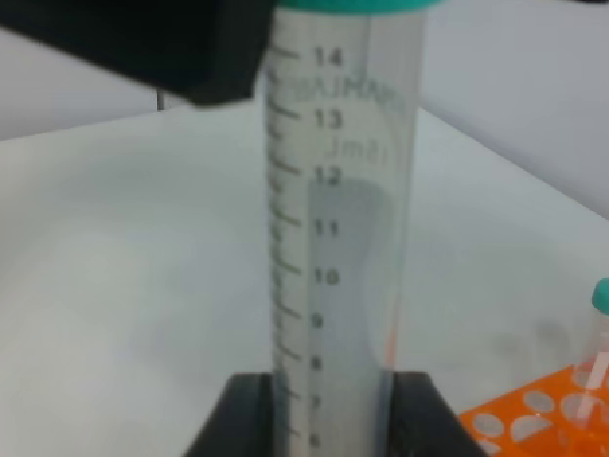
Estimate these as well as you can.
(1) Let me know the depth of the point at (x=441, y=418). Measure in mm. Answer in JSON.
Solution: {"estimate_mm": 97}
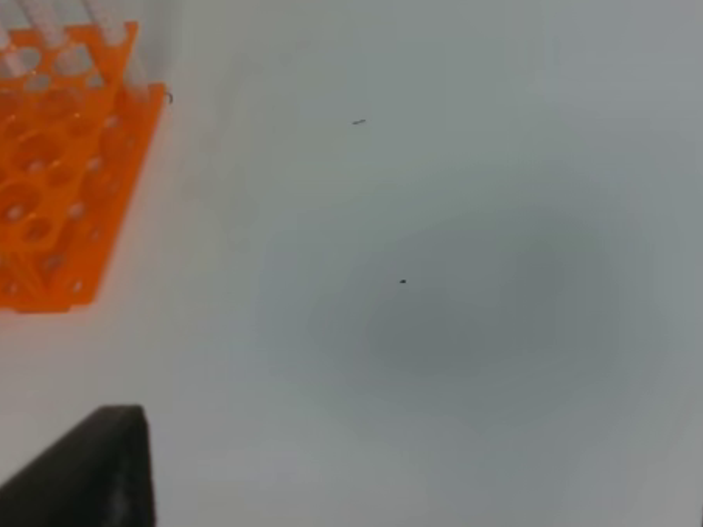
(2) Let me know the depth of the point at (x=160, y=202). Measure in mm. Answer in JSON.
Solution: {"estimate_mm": 534}
